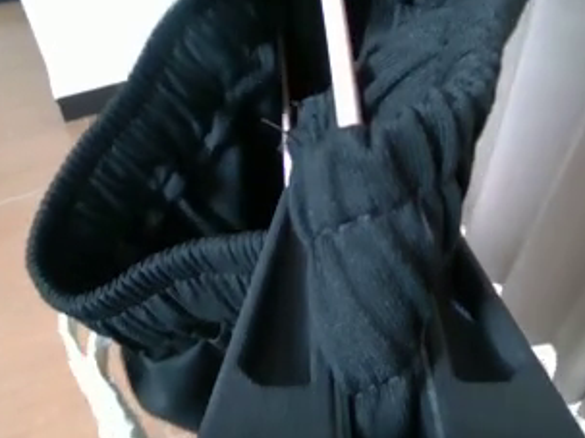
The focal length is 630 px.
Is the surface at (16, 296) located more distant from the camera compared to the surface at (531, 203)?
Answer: Yep
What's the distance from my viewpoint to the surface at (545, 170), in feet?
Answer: 3.5
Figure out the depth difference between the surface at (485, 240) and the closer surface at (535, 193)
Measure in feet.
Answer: 0.7
